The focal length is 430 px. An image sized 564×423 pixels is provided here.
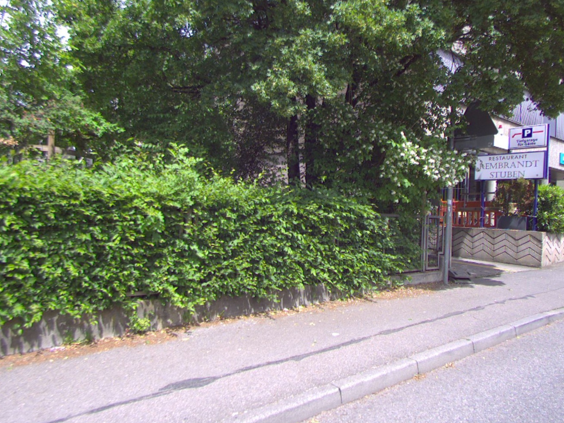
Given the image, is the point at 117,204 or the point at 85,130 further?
the point at 85,130

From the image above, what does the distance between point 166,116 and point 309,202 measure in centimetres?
300

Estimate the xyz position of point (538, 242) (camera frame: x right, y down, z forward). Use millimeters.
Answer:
(6471, 744, 10967)

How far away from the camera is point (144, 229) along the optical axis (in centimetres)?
434

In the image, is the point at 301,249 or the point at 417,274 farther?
the point at 417,274

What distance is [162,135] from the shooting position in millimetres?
6859

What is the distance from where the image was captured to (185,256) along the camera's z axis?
462 centimetres

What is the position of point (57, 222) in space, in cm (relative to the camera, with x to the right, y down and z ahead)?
(-206, 9, 386)

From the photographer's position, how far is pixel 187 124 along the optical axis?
684 cm

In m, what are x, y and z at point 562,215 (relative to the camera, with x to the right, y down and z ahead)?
(7.07, 0.09, 10.97)

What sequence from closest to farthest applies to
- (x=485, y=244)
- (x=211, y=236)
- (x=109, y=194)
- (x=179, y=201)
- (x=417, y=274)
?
1. (x=109, y=194)
2. (x=179, y=201)
3. (x=211, y=236)
4. (x=417, y=274)
5. (x=485, y=244)

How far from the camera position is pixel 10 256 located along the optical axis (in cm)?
361

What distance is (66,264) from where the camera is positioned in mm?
3799

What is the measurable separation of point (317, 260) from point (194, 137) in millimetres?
2641

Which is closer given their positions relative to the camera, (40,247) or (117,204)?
(40,247)

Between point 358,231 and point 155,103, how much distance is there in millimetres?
3712

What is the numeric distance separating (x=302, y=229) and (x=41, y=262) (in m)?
3.14

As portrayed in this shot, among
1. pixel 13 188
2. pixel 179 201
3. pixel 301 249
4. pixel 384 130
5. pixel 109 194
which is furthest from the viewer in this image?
pixel 384 130

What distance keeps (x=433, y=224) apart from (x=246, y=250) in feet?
13.8

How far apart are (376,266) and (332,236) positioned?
41.3 inches

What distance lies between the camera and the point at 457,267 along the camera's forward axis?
9808 mm

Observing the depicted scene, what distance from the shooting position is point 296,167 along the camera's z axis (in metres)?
9.21

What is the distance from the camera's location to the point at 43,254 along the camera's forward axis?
380 centimetres
